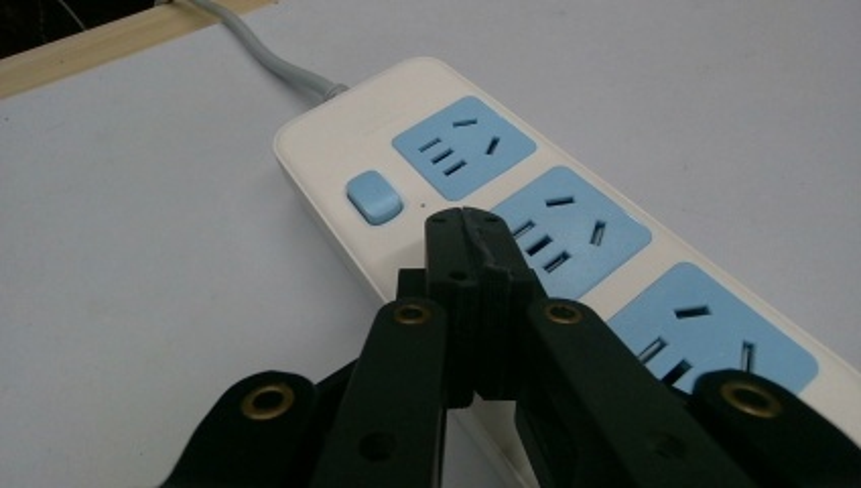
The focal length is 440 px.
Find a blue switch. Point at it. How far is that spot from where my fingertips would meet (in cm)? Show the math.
Where the fingertips would meet: pixel (470, 252), depth: about 11.2 cm
Blue switch: pixel (374, 198), depth: about 12.6 cm
Forward = object depth - fingertip depth = 12.6 - 11.2 = 1.4 cm
Right of the fingertips: about -2.6 cm
Down from the fingertips: about -1.5 cm
Total distance = sqrt(forward^2 + right^2 + down^2) = sqrt(1.4^2 + (-2.6)^2 + (-1.5)^2) = 3.3 cm
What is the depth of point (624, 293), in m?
0.104
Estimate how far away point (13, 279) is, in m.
0.163
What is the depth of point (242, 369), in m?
0.135
